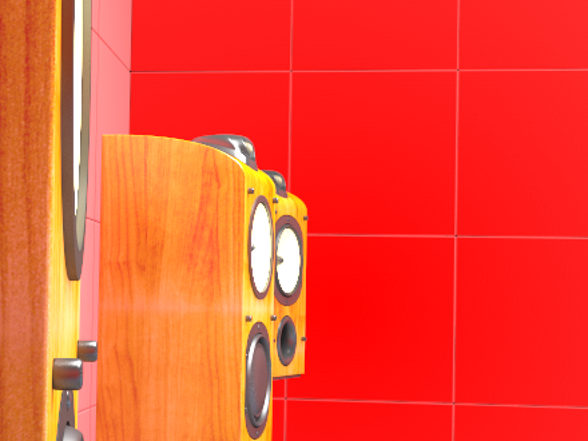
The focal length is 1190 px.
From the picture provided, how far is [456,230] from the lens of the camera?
361cm

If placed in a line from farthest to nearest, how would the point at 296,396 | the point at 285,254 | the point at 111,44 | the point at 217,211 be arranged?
the point at 296,396 > the point at 111,44 > the point at 285,254 > the point at 217,211

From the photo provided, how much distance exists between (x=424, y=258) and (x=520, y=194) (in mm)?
340

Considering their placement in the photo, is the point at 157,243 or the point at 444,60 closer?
the point at 157,243

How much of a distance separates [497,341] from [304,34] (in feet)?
3.59

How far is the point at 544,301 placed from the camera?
141 inches

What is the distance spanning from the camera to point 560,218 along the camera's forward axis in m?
3.60

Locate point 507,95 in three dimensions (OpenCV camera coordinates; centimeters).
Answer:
(63, -37, 363)

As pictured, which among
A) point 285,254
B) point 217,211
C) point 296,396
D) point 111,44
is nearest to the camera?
point 217,211

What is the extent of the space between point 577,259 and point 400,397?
26.0 inches

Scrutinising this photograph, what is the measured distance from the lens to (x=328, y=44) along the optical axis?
12.0 ft

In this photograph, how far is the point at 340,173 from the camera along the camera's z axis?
3.63m

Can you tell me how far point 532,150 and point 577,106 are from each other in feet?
0.60

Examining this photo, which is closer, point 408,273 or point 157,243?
point 157,243

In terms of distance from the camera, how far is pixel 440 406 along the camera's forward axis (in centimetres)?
357

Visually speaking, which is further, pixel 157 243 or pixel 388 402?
pixel 388 402

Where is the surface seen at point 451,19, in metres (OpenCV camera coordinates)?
(0.47, -0.60, 3.65)

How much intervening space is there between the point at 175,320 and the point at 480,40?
6.99ft

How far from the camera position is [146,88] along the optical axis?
12.0 feet

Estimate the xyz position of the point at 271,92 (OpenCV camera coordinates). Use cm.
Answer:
(-7, -39, 366)

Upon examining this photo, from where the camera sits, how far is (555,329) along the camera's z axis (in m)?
3.58

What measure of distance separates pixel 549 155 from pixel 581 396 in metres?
0.72

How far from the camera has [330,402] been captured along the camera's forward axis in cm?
358
